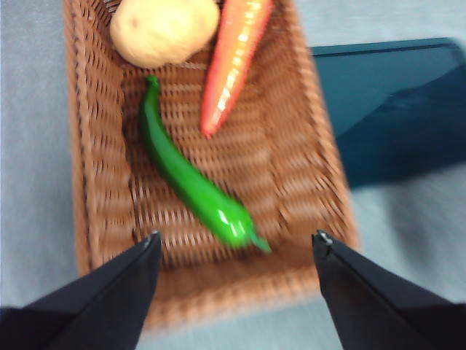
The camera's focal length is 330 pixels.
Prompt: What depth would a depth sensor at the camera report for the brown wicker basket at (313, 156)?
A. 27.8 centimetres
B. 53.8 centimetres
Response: A.

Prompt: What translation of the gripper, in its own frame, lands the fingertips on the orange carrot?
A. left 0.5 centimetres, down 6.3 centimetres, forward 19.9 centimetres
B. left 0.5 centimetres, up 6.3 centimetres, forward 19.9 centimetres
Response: B.

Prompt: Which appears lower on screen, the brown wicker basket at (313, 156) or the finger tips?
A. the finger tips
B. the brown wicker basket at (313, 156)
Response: A.

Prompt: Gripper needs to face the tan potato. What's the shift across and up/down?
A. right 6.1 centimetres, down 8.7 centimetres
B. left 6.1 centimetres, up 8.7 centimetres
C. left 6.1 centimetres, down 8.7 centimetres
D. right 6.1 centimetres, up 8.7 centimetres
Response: B.

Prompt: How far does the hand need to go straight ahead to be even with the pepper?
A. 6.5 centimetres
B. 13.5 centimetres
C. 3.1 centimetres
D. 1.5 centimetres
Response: B.

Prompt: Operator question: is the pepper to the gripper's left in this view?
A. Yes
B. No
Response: A.

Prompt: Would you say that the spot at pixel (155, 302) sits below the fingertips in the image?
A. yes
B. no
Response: A.

